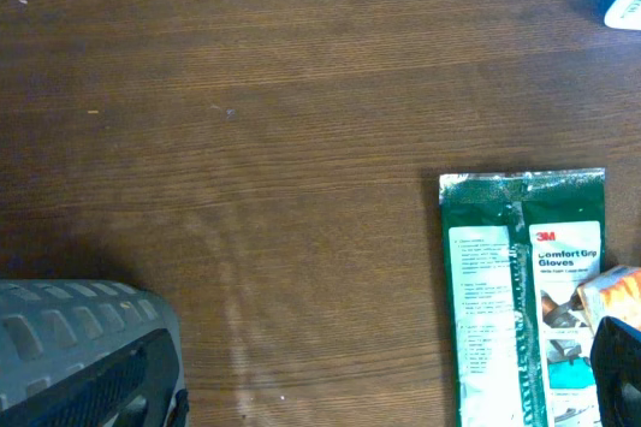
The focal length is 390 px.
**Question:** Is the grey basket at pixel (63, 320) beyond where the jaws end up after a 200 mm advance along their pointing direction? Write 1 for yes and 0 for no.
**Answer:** 0

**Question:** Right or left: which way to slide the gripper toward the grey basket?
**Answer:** left

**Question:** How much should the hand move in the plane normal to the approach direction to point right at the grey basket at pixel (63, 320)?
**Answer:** 180 mm left and 83 mm down

